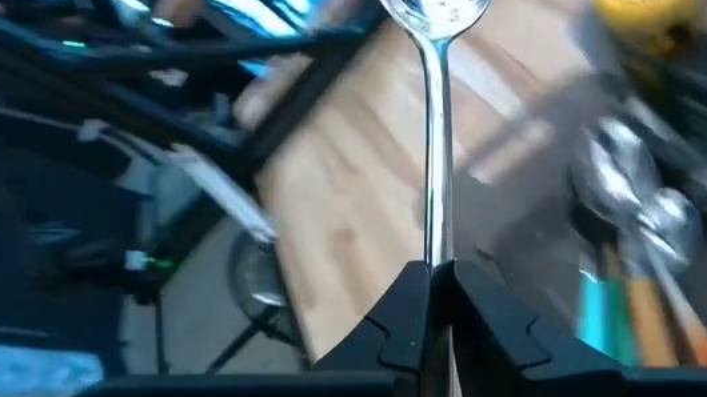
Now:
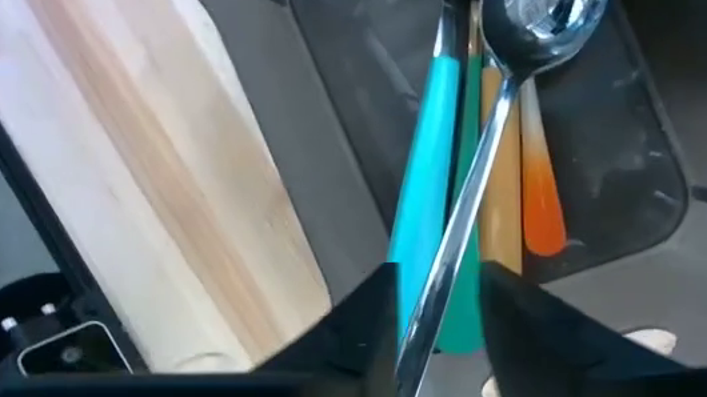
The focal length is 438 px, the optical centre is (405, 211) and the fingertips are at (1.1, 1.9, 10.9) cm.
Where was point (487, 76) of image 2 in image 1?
[636, 285]
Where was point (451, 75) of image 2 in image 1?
[598, 291]
